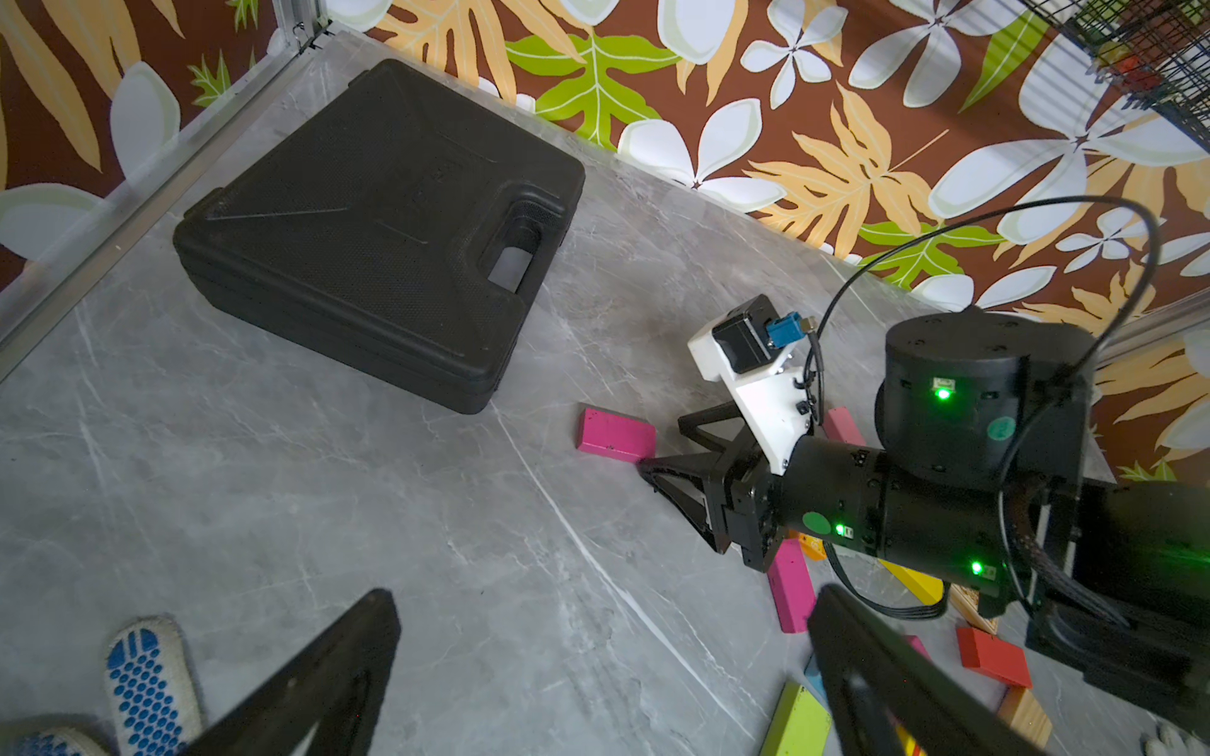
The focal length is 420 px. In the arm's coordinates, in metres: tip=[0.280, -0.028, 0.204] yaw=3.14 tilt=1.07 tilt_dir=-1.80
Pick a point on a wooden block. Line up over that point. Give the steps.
Wooden block: pixel (800, 726)
Spot straight below the gripper: (477, 641)
Offset right in the image ≈ 0.212 m
Offset up in the image ≈ -0.045 m
Image right, in the arm's axes = (cos(yaw), sin(yaw)) = (cos(3.14), sin(3.14)) = (-1.000, 0.002)
Image up, in the arm's axes = (-sin(yaw), cos(yaw)) = (-0.002, -1.000)
Move = offset right × image right + offset up × image up = 0.212 × (-1.000, 0.002) + (-0.045) × (-0.002, -1.000) = (-0.212, 0.045) m
Goal = tip + move = (0.280, -0.028) + (-0.212, 0.045) = (0.068, 0.017) m
Length of the move = √((-0.212)² + 0.045²) = 0.217 m
Lined up already (within 0.02 m)? 0.217 ≥ 0.02, so no
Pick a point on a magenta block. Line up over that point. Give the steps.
Magenta block: pixel (615, 436)
Spot straight below the gripper: (477, 641)
Offset right in the image ≈ 0.081 m
Offset up in the image ≈ 0.126 m
Image right, in the arm's axes = (cos(yaw), sin(yaw)) = (cos(3.14), sin(3.14)) = (-1.000, 0.002)
Image up, in the arm's axes = (-sin(yaw), cos(yaw)) = (-0.002, -1.000)
Move = offset right × image right + offset up × image up = 0.081 × (-1.000, 0.002) + 0.126 × (-0.002, -1.000) = (-0.081, -0.126) m
Goal = tip + move = (0.280, -0.028) + (-0.081, -0.126) = (0.199, -0.154) m
Length of the move = √((-0.081)² + (-0.126)²) = 0.150 m
Lined up already (within 0.02 m)? 0.150 ≥ 0.02, so no
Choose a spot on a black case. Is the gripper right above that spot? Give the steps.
Black case: pixel (346, 247)
Spot straight below the gripper: (477, 641)
Offset right in the image ≈ -0.115 m
Offset up in the image ≈ 0.189 m
Image right, in the arm's axes = (cos(yaw), sin(yaw)) = (cos(3.14), sin(3.14)) = (-1.000, 0.002)
Image up, in the arm's axes = (-sin(yaw), cos(yaw)) = (-0.002, -1.000)
Move = offset right × image right + offset up × image up = -0.115 × (-1.000, 0.002) + 0.189 × (-0.002, -1.000) = (0.115, -0.189) m
Goal = tip + move = (0.280, -0.028) + (0.115, -0.189) = (0.395, -0.217) m
Length of the move = √(0.115² + (-0.189)²) = 0.221 m
Lined up (within 0.02 m)? 0.221 ≥ 0.02, so no
